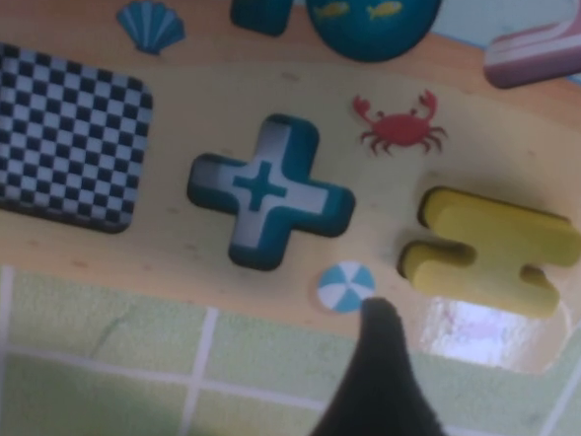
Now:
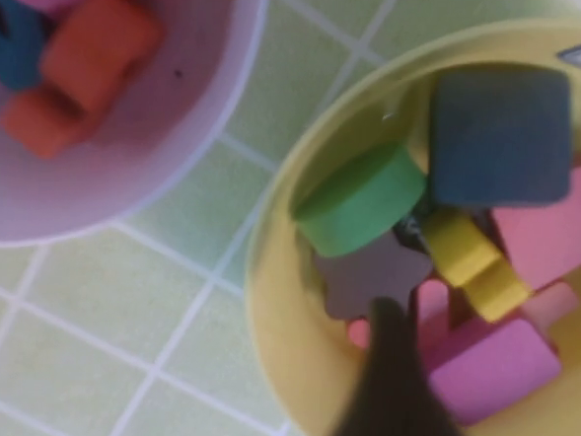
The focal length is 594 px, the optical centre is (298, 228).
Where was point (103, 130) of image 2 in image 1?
out of view
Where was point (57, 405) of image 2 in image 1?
out of view
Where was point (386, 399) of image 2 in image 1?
on the gripper
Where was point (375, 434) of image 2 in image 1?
on the gripper
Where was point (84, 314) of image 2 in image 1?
out of view
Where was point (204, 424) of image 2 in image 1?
out of view
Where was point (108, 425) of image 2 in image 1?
out of view
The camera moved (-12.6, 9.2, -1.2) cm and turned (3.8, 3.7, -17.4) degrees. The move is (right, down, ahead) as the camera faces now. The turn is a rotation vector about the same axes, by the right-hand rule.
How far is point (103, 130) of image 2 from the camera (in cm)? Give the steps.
Same point in image 1: out of view, so can't triangulate
Estimated depth ~ 15.3 cm
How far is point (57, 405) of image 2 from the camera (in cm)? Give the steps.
Same point in image 1: out of view, so can't triangulate
Estimated depth ~ 20.4 cm
